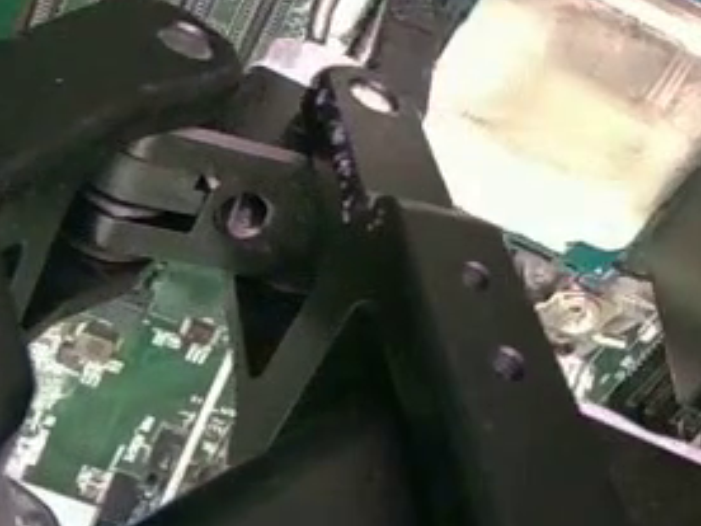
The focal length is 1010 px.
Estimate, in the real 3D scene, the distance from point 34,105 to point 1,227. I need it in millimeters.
About 14 mm

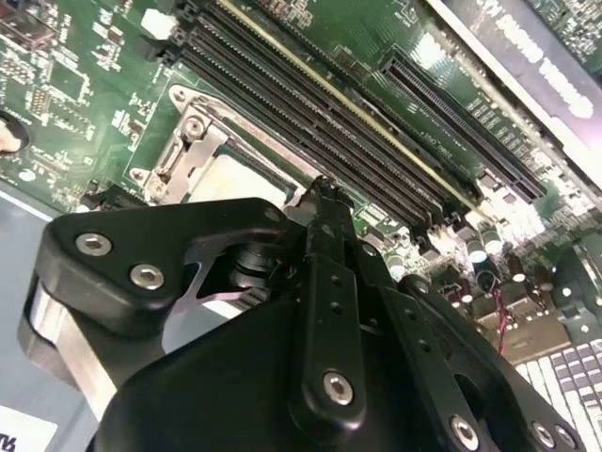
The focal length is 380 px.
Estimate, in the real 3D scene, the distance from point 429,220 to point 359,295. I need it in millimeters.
About 87 mm

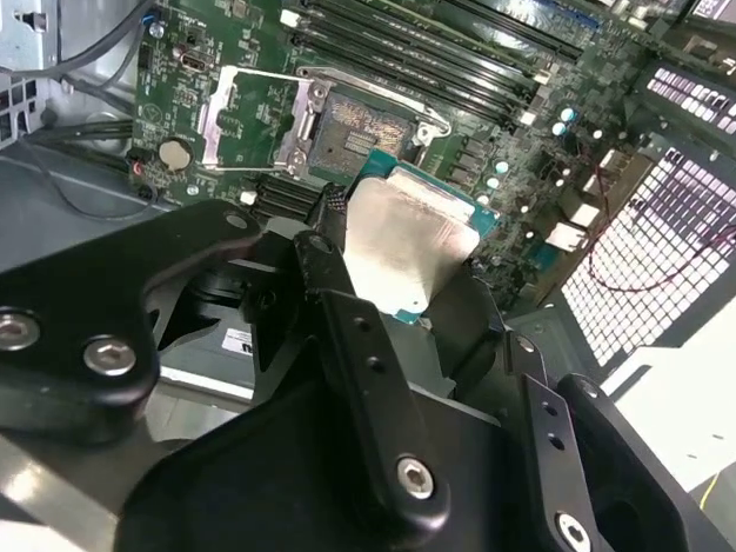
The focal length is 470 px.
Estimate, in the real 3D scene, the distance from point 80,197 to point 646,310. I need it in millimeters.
About 352 mm

